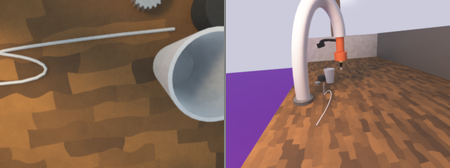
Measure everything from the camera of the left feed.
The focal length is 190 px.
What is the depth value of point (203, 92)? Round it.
Relative to the camera, point (203, 92) sits at a depth of 18 cm.
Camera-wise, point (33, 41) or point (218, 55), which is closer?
Comparing how far point (33, 41) and point (218, 55) are from the camera, the nearer is point (218, 55).
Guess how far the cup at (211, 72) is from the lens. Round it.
Seen from the camera, the cup at (211, 72) lies at a depth of 19 cm.
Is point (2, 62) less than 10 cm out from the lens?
No
